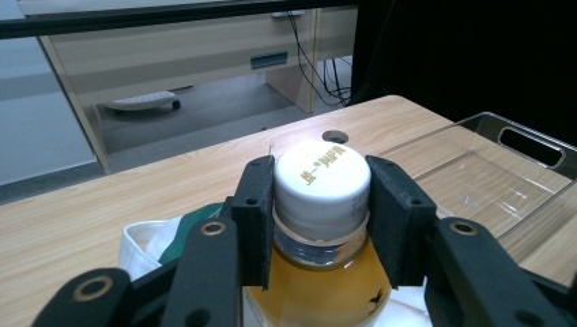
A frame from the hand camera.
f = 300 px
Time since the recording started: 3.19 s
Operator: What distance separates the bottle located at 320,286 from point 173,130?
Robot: 175.0 centimeters
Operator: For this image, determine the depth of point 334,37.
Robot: 167.2 centimeters
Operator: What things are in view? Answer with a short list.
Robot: bottle, clear tray, white and green cloth-like item, wooden table, cables, gripper
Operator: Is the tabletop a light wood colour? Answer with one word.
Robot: Yes
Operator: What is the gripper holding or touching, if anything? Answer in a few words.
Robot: a bottle with a white cap
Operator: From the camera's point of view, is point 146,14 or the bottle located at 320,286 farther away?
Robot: point 146,14
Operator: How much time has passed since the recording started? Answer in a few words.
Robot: 3.19 s
